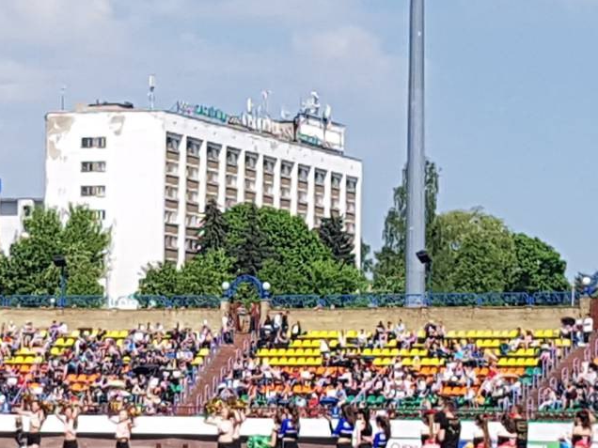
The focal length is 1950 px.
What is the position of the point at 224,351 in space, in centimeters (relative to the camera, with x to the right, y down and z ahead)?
(-290, 496, 7583)

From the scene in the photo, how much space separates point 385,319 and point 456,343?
564 centimetres

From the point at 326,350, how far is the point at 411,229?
261 inches

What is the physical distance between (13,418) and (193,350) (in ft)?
32.6

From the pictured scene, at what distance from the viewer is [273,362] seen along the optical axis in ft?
244

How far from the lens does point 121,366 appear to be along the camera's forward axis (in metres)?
74.9

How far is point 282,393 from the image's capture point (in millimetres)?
69507

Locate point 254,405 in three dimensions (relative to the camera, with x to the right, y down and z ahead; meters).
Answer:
(-1.55, 6.30, 67.86)

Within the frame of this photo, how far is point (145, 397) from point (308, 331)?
983cm

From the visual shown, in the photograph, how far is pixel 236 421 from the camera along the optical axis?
132ft

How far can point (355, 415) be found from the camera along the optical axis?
37.0 meters

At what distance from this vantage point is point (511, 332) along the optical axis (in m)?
74.7

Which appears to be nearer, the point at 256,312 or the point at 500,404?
the point at 500,404

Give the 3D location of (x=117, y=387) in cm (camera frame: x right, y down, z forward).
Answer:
(-673, 605, 7217)

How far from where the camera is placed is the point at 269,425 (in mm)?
60778

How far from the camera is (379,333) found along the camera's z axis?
75.4m

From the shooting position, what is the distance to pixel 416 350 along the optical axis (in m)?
73.3

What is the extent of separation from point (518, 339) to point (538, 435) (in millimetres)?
12671

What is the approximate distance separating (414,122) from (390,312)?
785cm
